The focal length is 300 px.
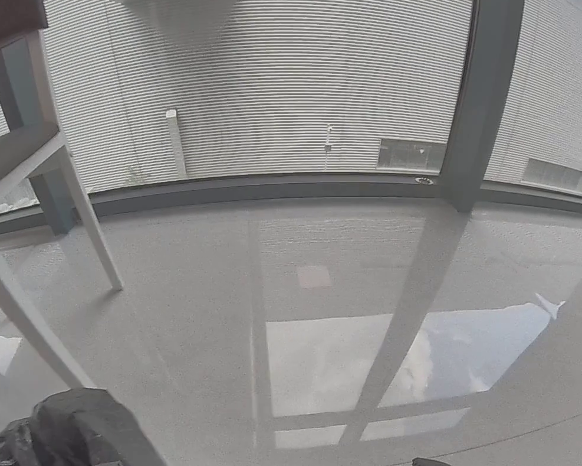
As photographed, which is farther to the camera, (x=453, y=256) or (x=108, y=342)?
(x=453, y=256)

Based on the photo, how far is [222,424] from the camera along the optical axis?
430 mm

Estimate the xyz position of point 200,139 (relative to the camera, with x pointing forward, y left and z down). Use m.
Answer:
(1.027, 0.298, -0.325)

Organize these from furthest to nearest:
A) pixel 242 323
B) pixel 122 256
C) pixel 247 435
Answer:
pixel 122 256 → pixel 242 323 → pixel 247 435

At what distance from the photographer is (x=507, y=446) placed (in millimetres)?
385

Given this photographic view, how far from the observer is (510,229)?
1.027 metres

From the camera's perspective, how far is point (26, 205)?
3.275ft

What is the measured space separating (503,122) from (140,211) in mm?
1414

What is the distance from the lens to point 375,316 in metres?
0.647

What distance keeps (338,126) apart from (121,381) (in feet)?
3.278

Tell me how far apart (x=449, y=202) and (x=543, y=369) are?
0.750m

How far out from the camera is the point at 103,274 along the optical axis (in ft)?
2.484

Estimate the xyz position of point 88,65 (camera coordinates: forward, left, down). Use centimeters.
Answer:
(84.2, 62.2, -57.8)

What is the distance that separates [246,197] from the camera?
106.6cm

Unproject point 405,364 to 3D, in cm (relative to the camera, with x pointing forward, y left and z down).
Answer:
(54.3, -23.0, 24.5)

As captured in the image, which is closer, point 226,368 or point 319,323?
point 226,368

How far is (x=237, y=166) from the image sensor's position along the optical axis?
1.091 metres

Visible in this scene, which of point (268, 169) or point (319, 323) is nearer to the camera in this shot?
point (319, 323)

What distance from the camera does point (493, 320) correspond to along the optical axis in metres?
0.644

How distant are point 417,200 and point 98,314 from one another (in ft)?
3.647

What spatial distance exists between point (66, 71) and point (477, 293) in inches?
54.69

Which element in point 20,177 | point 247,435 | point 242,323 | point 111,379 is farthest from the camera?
point 242,323

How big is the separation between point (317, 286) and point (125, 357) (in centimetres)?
46.5
